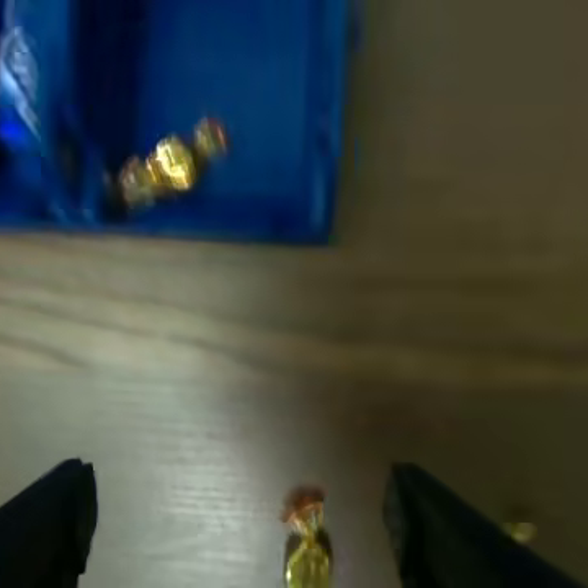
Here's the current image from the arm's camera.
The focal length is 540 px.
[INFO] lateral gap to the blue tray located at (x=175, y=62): 3.9 cm left
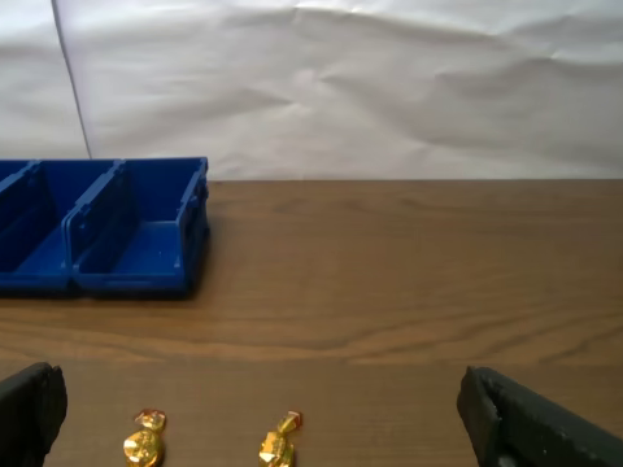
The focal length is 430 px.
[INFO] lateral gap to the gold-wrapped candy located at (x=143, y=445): 7.8 cm left
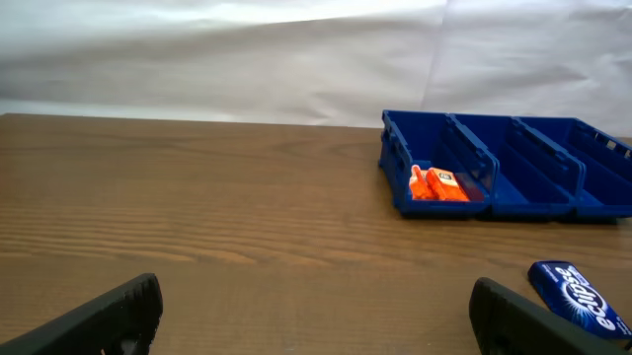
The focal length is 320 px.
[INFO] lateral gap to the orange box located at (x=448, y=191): 14.9 cm right
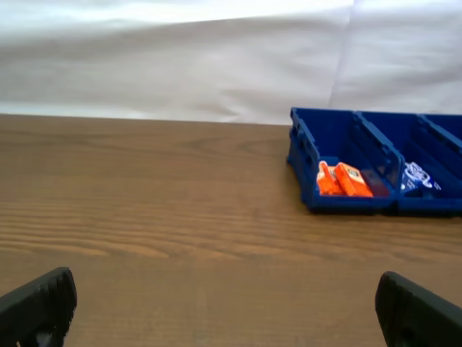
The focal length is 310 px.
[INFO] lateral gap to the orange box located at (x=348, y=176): 14.3 cm right
